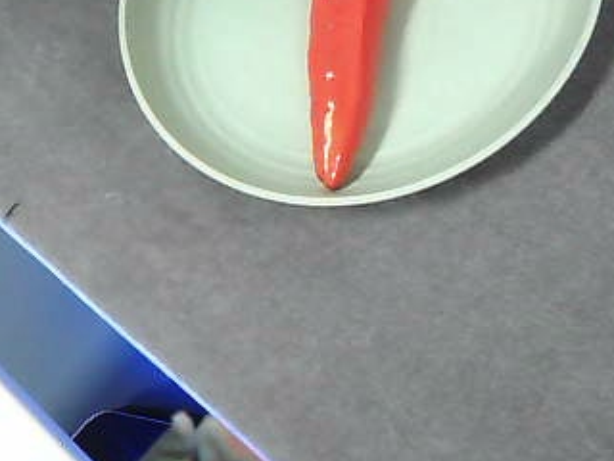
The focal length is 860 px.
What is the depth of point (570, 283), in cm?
32.3
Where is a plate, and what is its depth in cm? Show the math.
Location: (490, 29)
Endpoints: (117, 18), (599, 9)
Apparent span = √((599 − 117)² + (18 − 9)²) = 482 px
Actual span ≈ 19.5 cm
Distance from the camera = focal length × actual span ÷ apparent span = 860 × 19.5 ÷ 482 = 34.8 cm
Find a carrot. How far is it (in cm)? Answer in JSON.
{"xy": [354, 0], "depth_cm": 34.8}
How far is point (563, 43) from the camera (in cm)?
33.1
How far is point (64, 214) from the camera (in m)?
0.39
